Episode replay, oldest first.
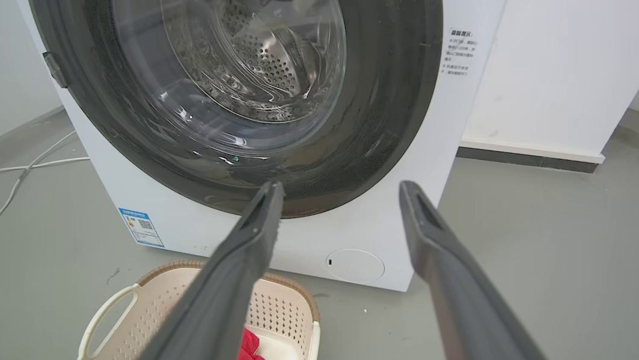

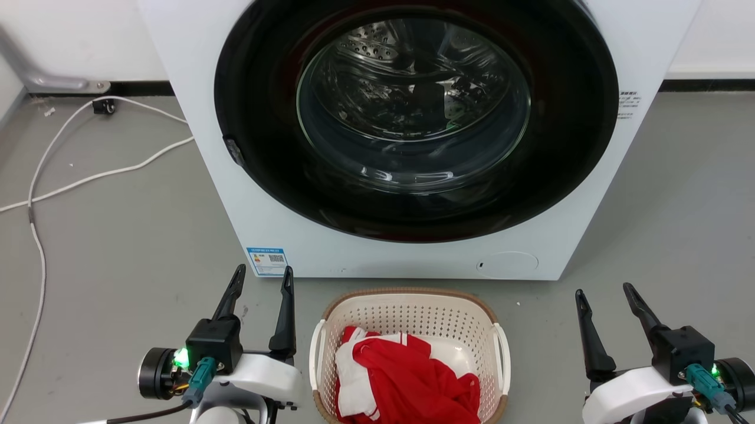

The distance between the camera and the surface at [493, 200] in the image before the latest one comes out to 86.3 cm.
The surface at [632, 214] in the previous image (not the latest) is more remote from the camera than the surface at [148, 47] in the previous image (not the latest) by 38.3 cm.
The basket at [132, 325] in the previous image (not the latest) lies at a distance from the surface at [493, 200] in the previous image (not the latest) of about 91.7 cm.
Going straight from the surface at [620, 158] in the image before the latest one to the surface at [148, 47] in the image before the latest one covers 149.3 cm.
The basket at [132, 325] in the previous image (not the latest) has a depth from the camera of 48.3 cm.
